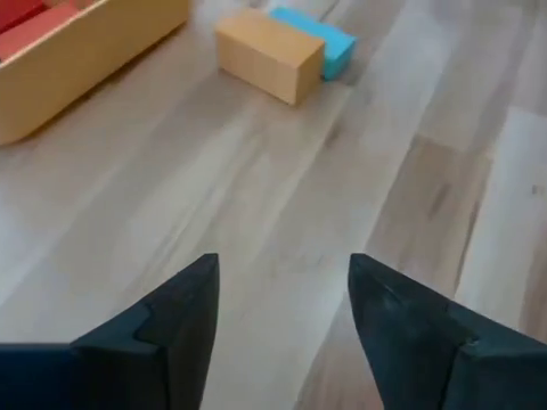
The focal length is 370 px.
The yellow bin @ (58, 68) - right of the hand or not? Answer: No
Give the along-axis distance from the fingertip plane to the yellow bin @ (58, 68). Give it in inches. Answer: 4.5 inches
Which vertical way does the arm shift, in its camera's picture, to aim straight at the yellow bin @ (58, 68)? Answer: Up
